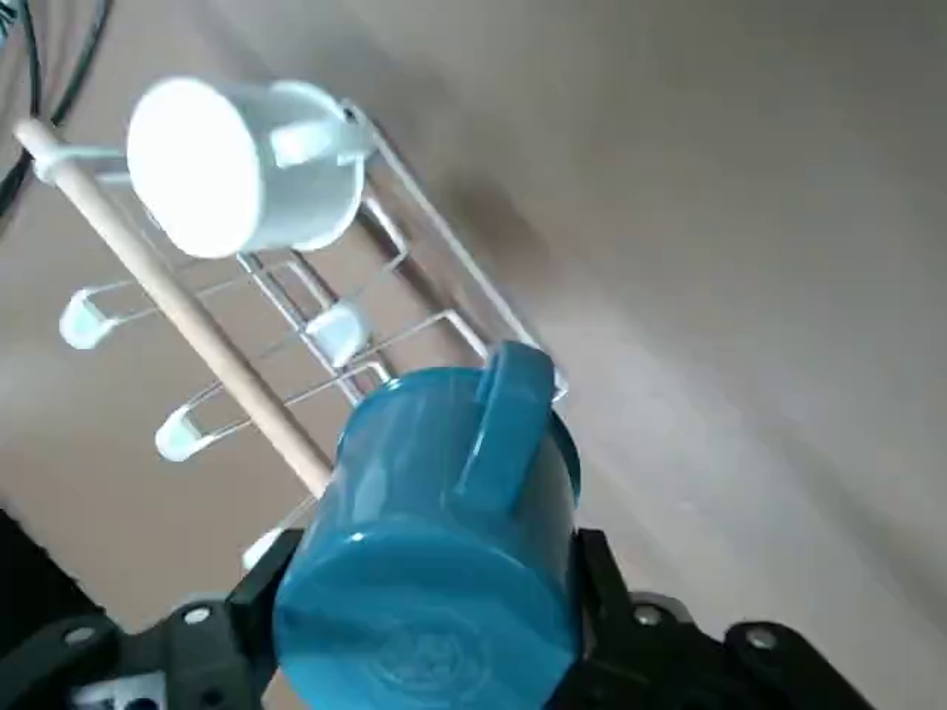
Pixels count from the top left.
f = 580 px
### Horizontally in the camera view, the space between the white cup near [241, 169] and the light blue cup near [425, 595] lies on which side of the white cup near [241, 169], left or right?
A: right
B: left
A: right

### In a pixel editor, which arrow, right or left, would you hold to drag a marker placed on the light blue cup near [425, 595] over to the white cup near [241, 169]?
A: right
B: left
B: left

